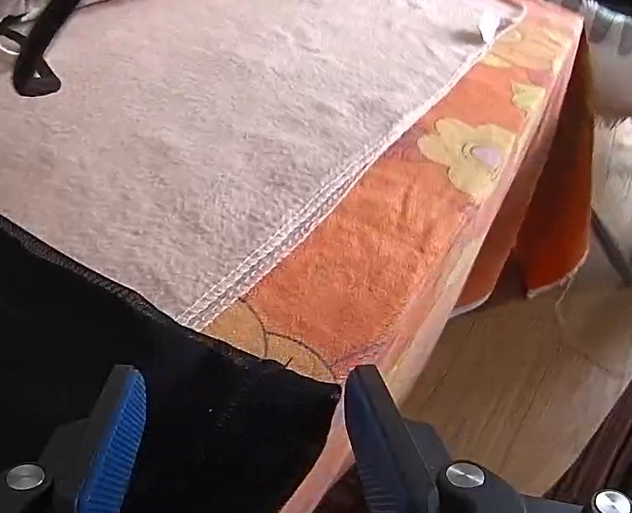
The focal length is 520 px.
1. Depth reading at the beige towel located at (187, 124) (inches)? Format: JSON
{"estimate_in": 9.1}
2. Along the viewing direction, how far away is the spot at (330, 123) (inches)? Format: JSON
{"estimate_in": 9.6}
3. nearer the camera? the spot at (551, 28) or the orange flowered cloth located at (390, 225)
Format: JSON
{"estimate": "orange flowered cloth located at (390, 225)"}
